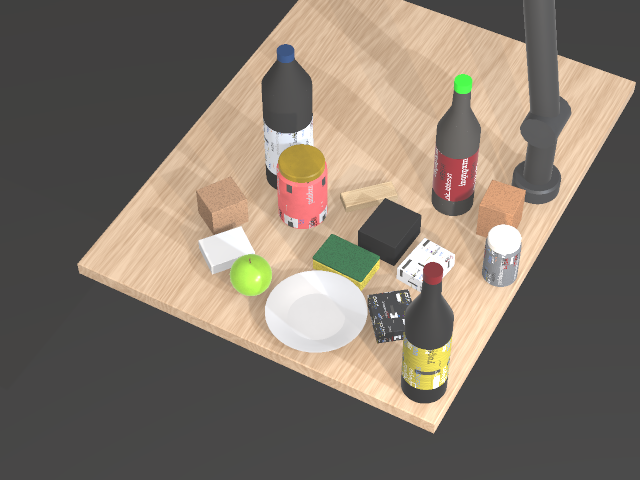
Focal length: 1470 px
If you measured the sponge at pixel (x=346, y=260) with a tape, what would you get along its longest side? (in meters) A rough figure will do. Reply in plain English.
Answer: The physical length of the sponge at pixel (x=346, y=260) comes to roughly 0.1 m.
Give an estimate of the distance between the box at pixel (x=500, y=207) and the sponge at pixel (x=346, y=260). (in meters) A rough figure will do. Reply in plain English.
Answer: The sponge at pixel (x=346, y=260) lies at a distance from the box at pixel (x=500, y=207) of about 0.3 m.
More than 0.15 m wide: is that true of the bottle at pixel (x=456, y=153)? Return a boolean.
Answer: False
